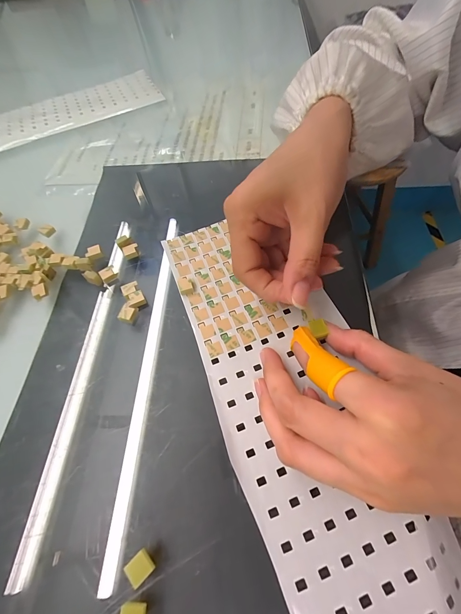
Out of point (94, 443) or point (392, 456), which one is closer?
point (392, 456)

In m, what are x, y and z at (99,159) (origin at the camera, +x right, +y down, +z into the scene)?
(-0.146, -0.164, 0.317)

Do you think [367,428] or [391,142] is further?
[391,142]

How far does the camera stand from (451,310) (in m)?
0.31

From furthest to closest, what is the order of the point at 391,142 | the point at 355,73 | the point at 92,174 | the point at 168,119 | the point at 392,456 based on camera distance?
1. the point at 168,119
2. the point at 92,174
3. the point at 391,142
4. the point at 355,73
5. the point at 392,456

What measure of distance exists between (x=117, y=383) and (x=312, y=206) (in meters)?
0.91

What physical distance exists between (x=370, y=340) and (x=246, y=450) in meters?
0.10

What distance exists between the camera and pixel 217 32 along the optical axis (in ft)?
2.27

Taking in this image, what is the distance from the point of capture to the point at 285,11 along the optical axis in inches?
27.04

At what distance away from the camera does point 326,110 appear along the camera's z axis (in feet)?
0.61

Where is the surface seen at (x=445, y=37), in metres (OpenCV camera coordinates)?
(0.165, -0.207, 0.219)

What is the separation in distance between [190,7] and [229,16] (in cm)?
9.5

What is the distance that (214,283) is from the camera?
0.721 ft

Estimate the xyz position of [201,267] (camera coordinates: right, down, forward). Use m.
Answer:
(-0.023, -0.032, 0.228)

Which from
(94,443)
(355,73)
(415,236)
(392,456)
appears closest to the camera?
(392,456)

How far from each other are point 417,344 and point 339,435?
0.27 metres

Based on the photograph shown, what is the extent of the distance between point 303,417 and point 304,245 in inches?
3.61

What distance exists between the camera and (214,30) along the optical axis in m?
0.69

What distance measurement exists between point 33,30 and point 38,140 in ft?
1.62

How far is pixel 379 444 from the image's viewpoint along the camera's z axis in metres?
0.12

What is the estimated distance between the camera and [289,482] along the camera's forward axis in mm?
151

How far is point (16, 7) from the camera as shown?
600mm

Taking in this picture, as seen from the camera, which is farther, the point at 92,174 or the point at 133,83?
the point at 133,83
